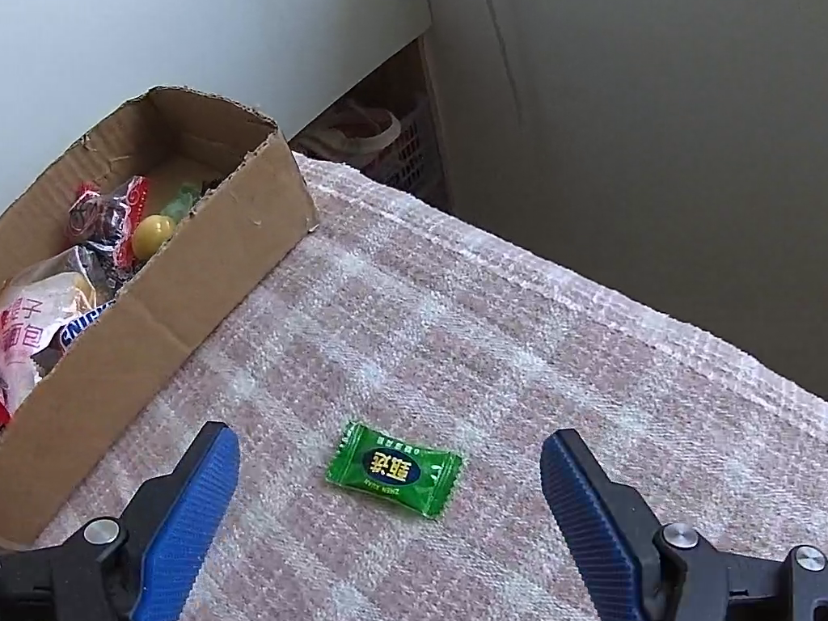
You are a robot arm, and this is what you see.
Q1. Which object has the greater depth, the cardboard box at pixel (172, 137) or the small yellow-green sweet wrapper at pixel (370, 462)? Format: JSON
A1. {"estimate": "cardboard box"}

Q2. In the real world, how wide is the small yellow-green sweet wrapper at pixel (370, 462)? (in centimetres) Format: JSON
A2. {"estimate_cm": 2.3}

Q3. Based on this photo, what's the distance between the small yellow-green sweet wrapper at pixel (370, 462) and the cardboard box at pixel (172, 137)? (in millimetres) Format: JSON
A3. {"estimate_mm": 274}

